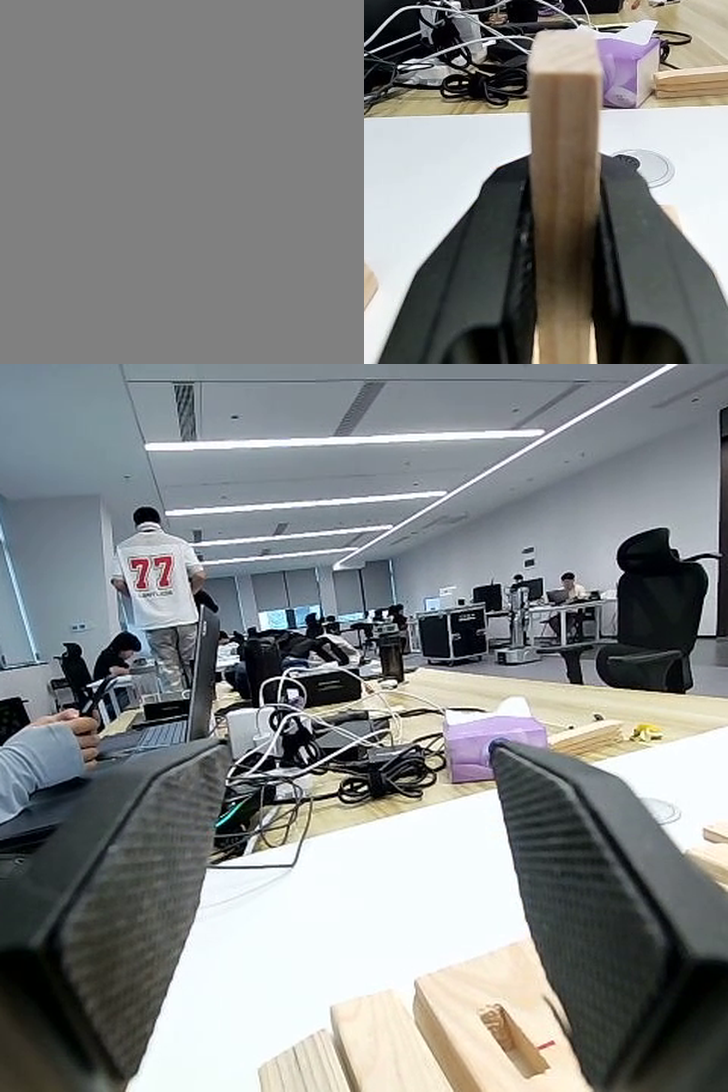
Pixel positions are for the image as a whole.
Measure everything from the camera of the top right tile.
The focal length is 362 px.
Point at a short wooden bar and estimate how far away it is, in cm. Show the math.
Position in the image: (566, 143)
Endpoints: (533, 218), (596, 218)
Apparent size = 596 − 533 = 63 px
Physical size ≈ 1.2 cm
Distance = focal length × physical size ÷ apparent size = 362 × 1.2 ÷ 63 = 6.9 cm
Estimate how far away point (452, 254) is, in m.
0.061
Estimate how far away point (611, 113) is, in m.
0.333
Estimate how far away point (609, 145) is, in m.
0.282
